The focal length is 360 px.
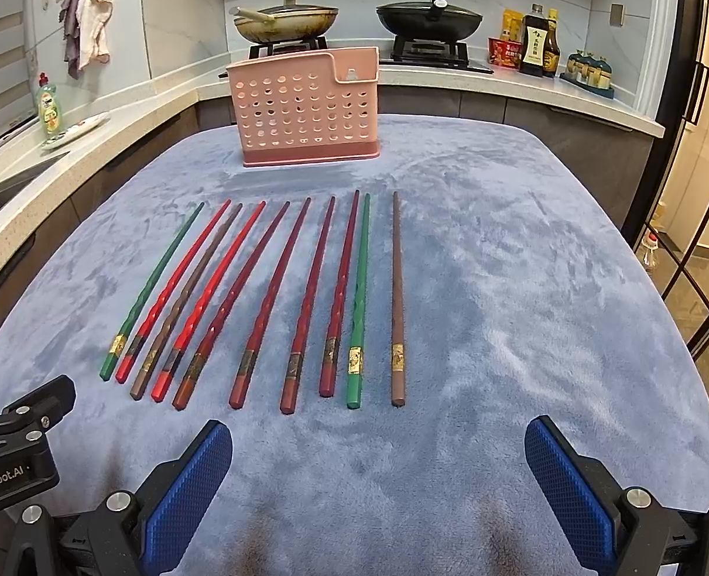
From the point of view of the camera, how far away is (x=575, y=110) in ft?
2.45

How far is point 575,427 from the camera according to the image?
16.9 cm

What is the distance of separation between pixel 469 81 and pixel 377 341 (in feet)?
2.62

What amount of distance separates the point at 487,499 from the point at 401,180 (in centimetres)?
33.5

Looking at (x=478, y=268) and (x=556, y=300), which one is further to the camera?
(x=478, y=268)

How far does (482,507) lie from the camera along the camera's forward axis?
0.470ft

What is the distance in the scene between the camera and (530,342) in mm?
217

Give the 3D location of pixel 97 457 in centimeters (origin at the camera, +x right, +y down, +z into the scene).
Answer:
(-16.6, 10.0, 16.8)

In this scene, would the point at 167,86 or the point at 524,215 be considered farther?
the point at 167,86

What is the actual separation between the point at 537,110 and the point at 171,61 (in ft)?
3.43

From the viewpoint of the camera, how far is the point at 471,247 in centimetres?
29.5

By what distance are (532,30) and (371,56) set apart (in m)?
0.88

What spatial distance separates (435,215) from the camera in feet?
1.10

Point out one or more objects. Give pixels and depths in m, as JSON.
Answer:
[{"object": "brown chopstick", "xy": [397, 298], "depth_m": 0.252}]

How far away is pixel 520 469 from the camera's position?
0.15 m

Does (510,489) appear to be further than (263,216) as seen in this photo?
No

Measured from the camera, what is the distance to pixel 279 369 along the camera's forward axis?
0.22 metres

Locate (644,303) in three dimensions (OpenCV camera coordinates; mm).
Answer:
(248, 7, 238)
